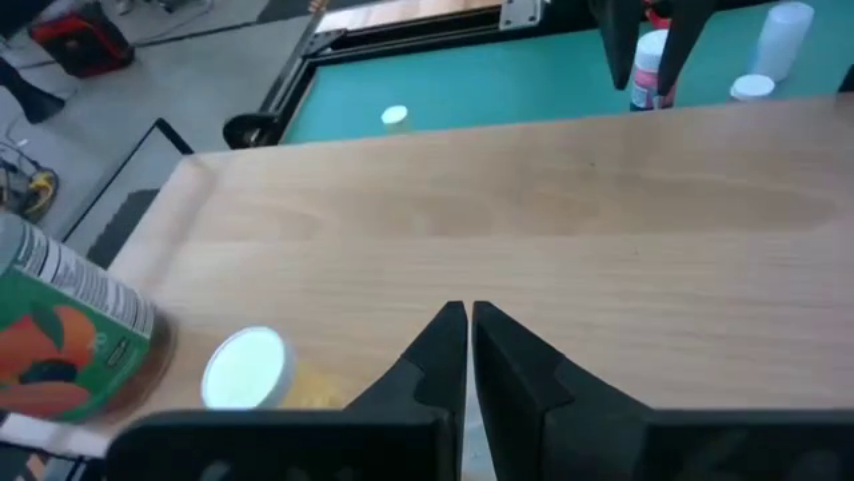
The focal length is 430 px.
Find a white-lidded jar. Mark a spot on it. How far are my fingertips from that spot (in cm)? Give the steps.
Where the fingertips would meet: at (470, 320), depth ≈ 11.0 cm
White-lidded jar: at (790, 22), depth ≈ 36.9 cm
Forward = object depth − fingertip depth = 36.9 − 11.0 = 25.9 cm
Right of the fingertips ≈ 30.0 cm
Down from the fingertips ≈ -21.1 cm
Total distance = √(forward² + right² + down²) = √(25.9² + 30.0² + (-21.1)²) = 44.9 cm
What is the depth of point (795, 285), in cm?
15.6
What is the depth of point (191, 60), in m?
2.829
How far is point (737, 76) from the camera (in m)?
0.412
